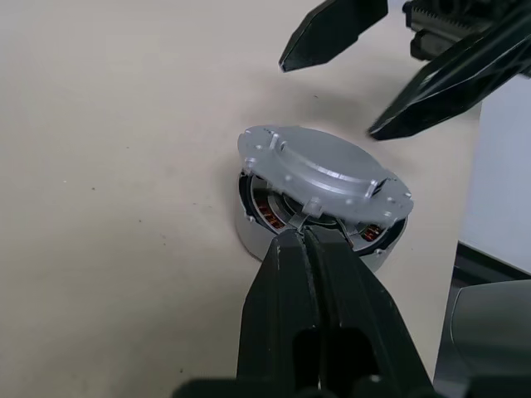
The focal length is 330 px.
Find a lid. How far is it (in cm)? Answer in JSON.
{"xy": [327, 173], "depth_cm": 12.4}
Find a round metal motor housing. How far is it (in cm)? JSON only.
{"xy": [304, 176], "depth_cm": 12.6}
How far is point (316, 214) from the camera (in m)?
0.121
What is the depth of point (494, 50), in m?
0.113
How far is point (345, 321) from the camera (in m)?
0.060
